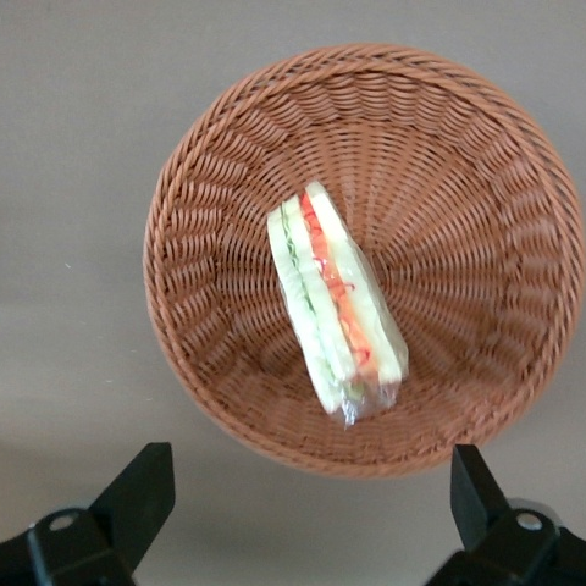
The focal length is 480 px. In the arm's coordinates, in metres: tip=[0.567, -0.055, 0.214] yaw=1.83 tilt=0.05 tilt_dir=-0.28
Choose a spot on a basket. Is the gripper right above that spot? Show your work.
Basket: pixel (496, 183)
Spot straight below the gripper: (332, 359)
Gap right in the image ≈ 0.111 m
Gap up in the image ≈ 0.094 m
Image right, in the arm's axes = (cos(yaw), sin(yaw)) = (cos(1.83), sin(1.83)) = (-0.256, 0.967)
Image up, in the arm's axes = (-sin(yaw), cos(yaw)) = (-0.967, -0.256)
Move = gap right × image right + gap up × image up = 0.111 × (-0.256, 0.967) + 0.094 × (-0.967, -0.256) = (-0.119, 0.083) m
New position = tip + move = (0.567, -0.055) + (-0.119, 0.083) = (0.448, 0.028) m
Distance to move = √((-0.119)² + 0.083²) = 0.145 m
Lined up (within 0.02 m)? 0.145 ≥ 0.02, so no
